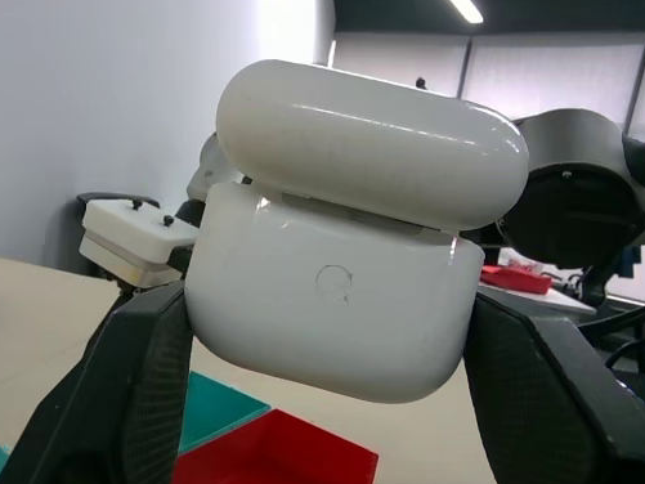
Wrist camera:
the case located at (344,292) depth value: 3 inches
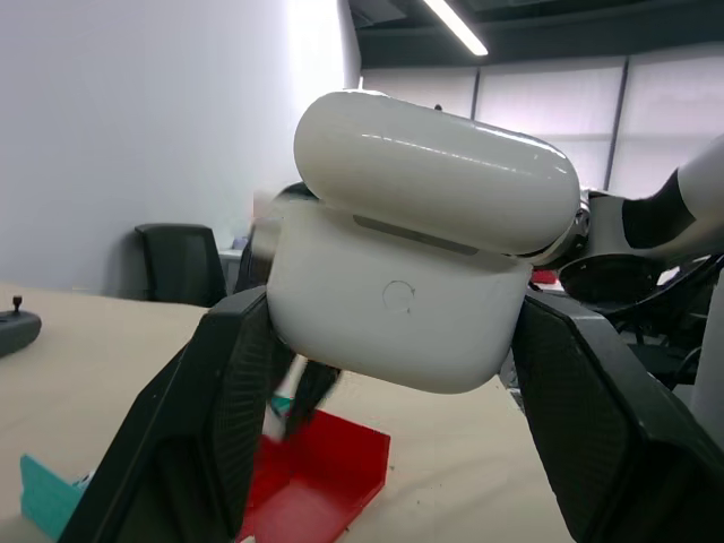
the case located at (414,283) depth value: 3 inches
